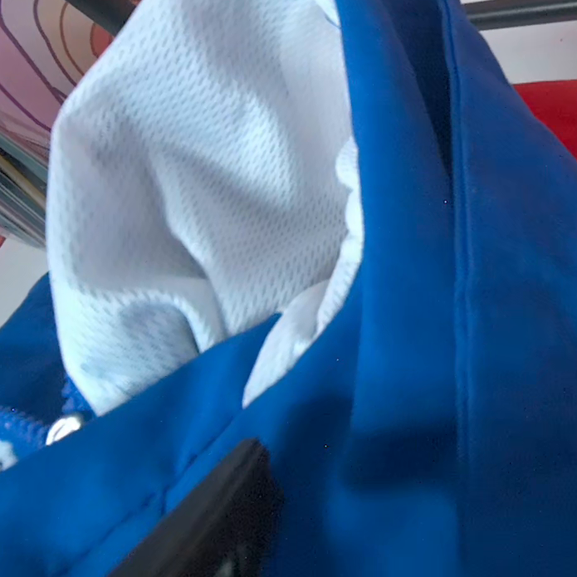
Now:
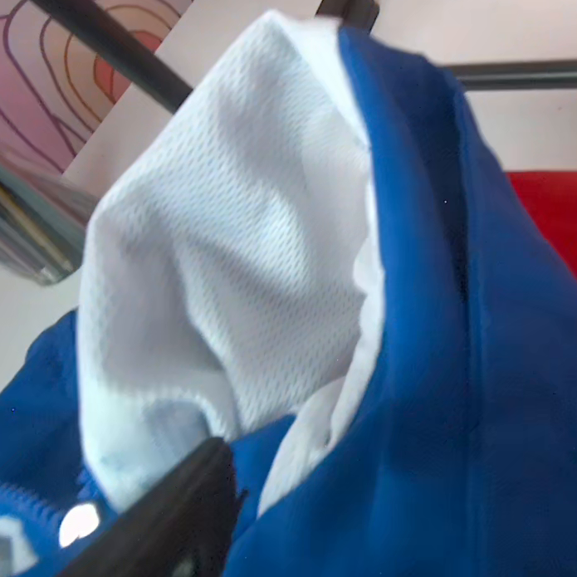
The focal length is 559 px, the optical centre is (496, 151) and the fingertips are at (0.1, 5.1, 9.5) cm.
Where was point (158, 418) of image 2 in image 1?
[137, 320]
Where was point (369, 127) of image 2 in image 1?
[339, 2]
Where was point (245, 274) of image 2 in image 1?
[228, 185]
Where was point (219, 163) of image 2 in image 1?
[188, 61]
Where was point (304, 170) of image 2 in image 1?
[284, 76]
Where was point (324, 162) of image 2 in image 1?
[306, 68]
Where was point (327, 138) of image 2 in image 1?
[308, 40]
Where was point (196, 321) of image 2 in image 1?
[175, 229]
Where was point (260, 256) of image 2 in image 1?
[242, 167]
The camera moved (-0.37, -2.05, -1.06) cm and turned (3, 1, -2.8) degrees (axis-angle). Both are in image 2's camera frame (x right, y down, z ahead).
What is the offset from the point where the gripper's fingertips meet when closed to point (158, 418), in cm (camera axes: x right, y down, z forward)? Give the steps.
Same point in image 1: (137, 320)
Lens distortion: small, but non-square pixels can throw off triangulation
Depth: about 14.1 cm
Right of the camera: about -8.5 cm
Down from the camera: about 6.3 cm
Offset = (right, down, depth) - fingertips = (-8.5, 6.3, 14.1) - (0.1, 5.1, 9.5) = (-8.6, 1.2, 4.6) cm
Is that point where the fingertips would close? no
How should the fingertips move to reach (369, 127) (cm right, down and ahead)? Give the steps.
Same point in image 1: (339, 2)
Lens distortion: small, but non-square pixels can throw off triangulation
Depth: about 13.6 cm
Right of the camera = (x - centre x) * depth / focal length = (369 - 496) * 13.6 / 559 = -3.1 cm
Down from the camera = (y - centre y) * depth / focal length = (127 - 151) * 13.6 / 559 = -0.6 cm
Offset = (right, down, depth) - fingertips = (-3.1, -0.6, 13.6) - (0.1, 5.1, 9.5) = (-3.2, -5.7, 4.1) cm
Is that point where the fingertips would close? no
